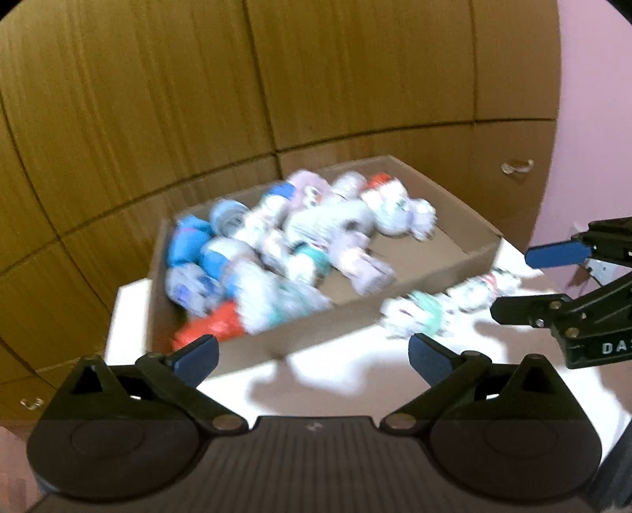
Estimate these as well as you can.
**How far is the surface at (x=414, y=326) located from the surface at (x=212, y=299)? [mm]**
roughly 156 mm

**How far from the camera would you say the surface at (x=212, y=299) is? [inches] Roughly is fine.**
roughly 9 in

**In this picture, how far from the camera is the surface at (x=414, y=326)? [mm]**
roughly 202 mm

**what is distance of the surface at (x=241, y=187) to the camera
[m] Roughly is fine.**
roughly 0.33 m

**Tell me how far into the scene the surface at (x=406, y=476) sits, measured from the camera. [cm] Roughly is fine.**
roughly 4 cm

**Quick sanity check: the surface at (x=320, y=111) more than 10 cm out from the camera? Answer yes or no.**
yes

